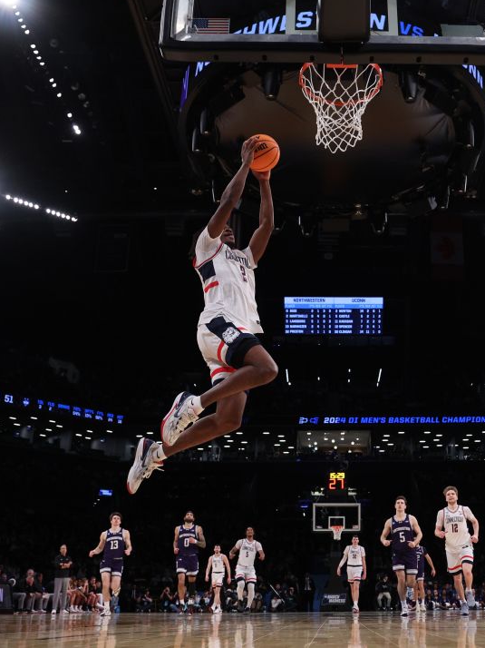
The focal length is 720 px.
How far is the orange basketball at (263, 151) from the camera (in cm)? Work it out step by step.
Edge pixels: (265, 134), (265, 173)
True span ≈ 29.6 cm
Span in pixels = 173 - 134 = 39 px
Distance = focal length × true span / span in pixels = 720 × 29.6 / 39 = 546.5 cm
